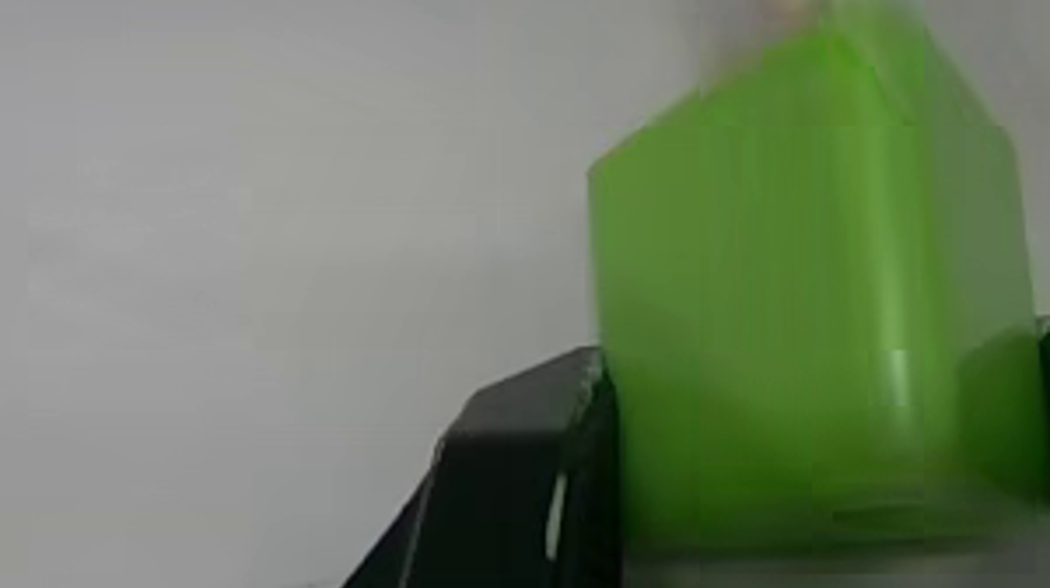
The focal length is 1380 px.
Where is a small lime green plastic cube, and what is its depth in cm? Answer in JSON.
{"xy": [817, 302], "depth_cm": 7.7}
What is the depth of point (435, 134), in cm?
10.7
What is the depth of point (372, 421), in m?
0.099
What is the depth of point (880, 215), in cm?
7.6
